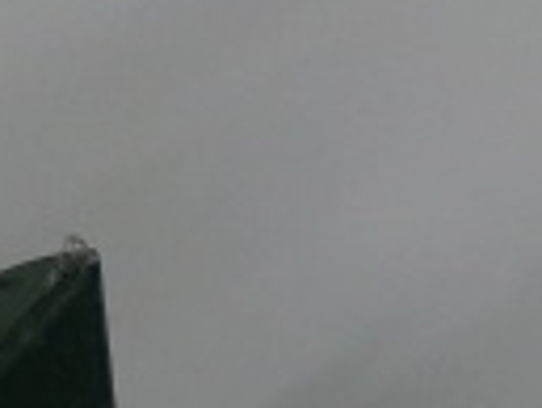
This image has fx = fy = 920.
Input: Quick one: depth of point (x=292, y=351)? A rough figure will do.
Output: about 14 cm
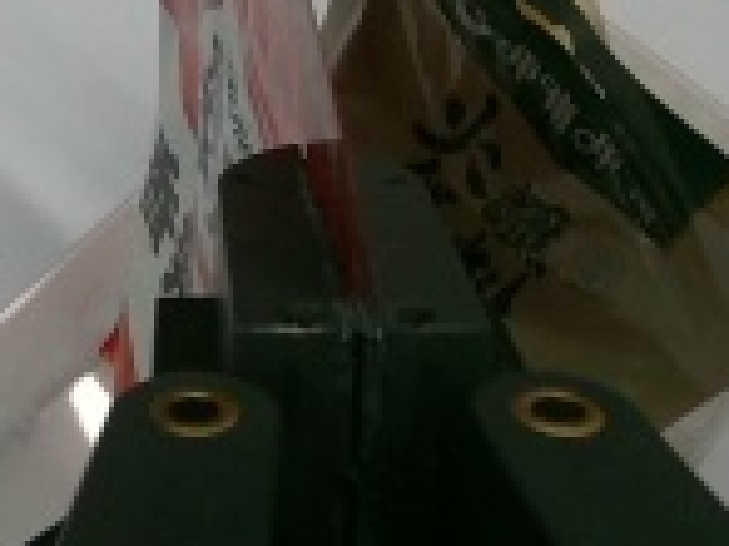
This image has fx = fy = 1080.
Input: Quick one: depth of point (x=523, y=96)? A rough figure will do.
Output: about 23 cm
